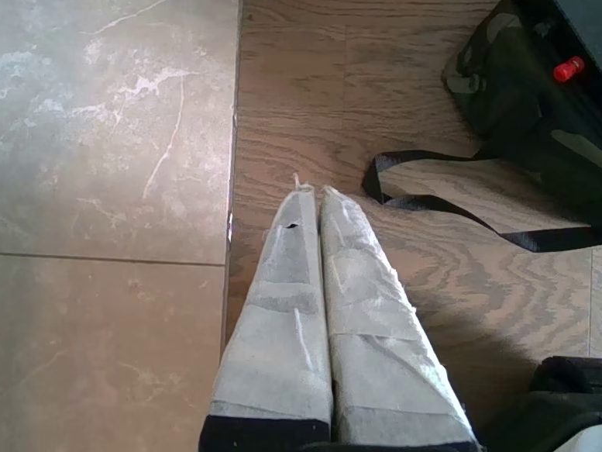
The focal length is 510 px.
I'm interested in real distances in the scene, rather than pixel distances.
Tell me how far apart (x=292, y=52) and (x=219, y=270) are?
27.9 cm

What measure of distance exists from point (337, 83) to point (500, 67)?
0.591ft

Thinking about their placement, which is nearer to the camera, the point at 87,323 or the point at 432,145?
the point at 87,323

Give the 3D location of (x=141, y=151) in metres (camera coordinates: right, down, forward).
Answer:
(-0.191, -0.088, 0.585)

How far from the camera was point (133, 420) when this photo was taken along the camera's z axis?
0.559 meters

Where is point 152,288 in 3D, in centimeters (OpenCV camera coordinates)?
(-17.4, 7.5, 57.4)

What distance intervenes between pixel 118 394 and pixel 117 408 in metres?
0.016

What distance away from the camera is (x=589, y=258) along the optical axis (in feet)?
2.018

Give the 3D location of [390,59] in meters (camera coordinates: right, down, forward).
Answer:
(0.108, -0.202, 0.612)

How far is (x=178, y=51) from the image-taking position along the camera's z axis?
59.6cm

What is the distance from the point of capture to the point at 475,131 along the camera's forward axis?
1.999ft

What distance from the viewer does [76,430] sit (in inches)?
21.89

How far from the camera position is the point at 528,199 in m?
0.613

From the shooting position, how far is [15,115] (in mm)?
576

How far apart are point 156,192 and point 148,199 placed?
0.041 ft

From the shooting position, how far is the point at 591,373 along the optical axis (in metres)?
0.502

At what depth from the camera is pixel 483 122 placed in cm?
58.3

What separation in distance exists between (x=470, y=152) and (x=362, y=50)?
0.180 metres

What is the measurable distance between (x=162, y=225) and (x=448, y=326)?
0.360m
